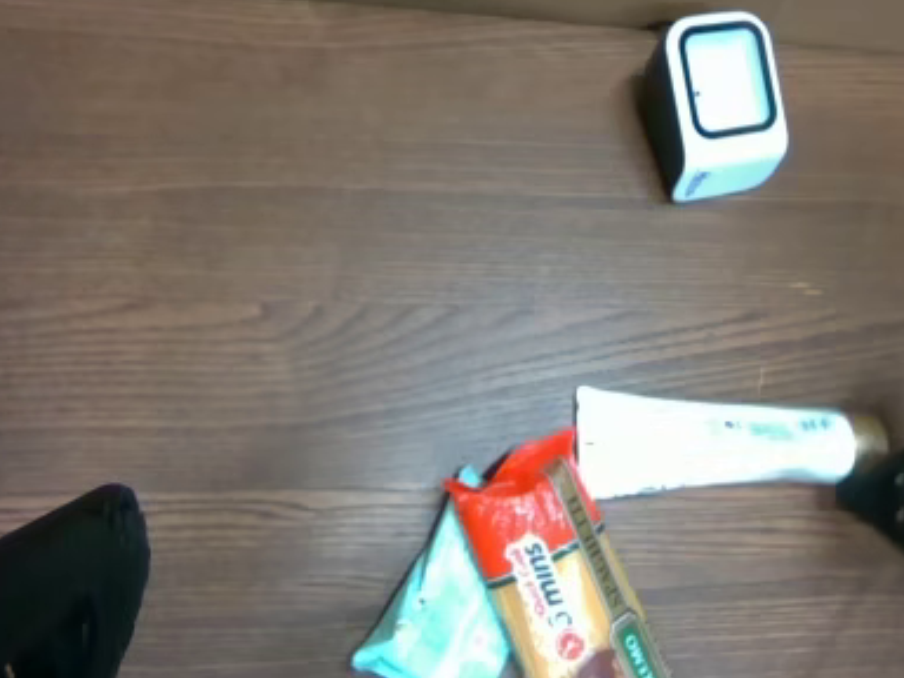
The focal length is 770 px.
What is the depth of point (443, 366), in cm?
53.3
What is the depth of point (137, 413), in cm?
48.4
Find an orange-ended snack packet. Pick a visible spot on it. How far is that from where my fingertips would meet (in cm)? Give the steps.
Where the fingertips would meet: pixel (531, 529), depth ≈ 9.5 cm
Orange-ended snack packet: pixel (530, 519), depth ≈ 45.9 cm
Ahead = object depth − fingertip depth = 45.9 − 9.5 = 36.4 cm
Right of the fingertips ≈ -0.4 cm
Down from the fingertips ≈ 12.3 cm
Distance = √(ahead² + right² + down²) = √(36.4² + (-0.4)² + 12.3²) = 38.4 cm
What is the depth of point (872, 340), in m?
0.610
